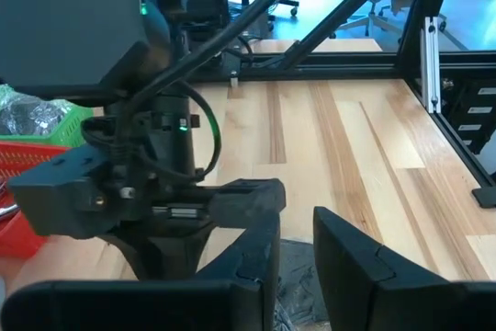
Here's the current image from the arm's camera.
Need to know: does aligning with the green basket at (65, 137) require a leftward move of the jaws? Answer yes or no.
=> yes
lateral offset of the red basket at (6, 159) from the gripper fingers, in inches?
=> 12.4 inches left
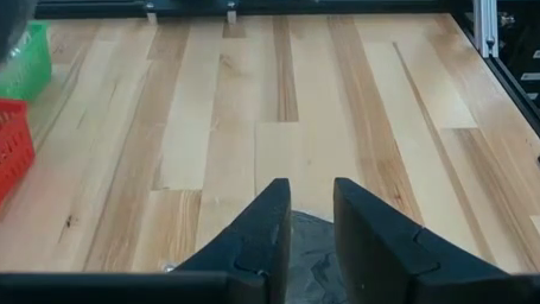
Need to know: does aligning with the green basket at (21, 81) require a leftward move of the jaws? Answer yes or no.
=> yes
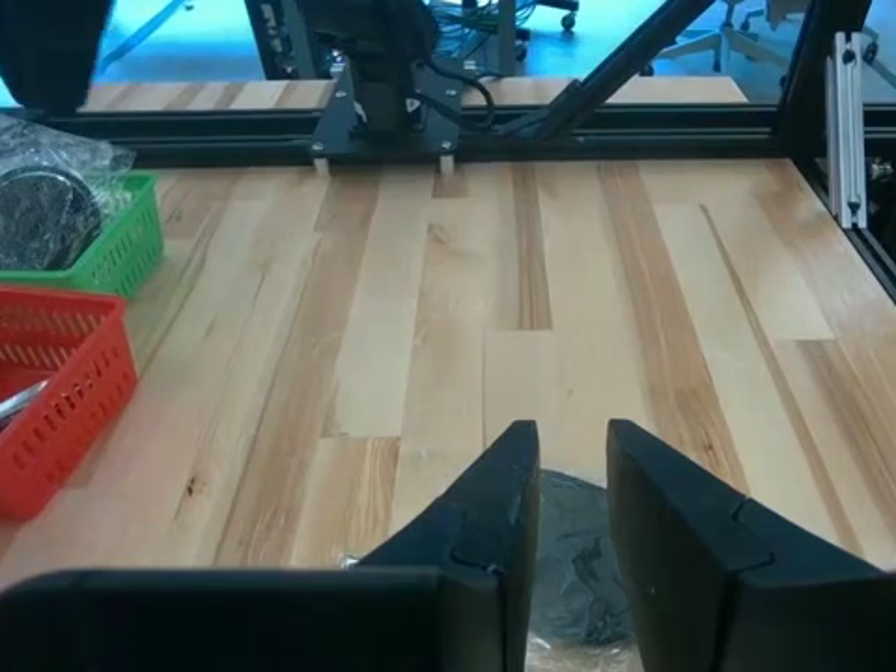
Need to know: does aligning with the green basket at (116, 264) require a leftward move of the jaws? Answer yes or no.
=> yes
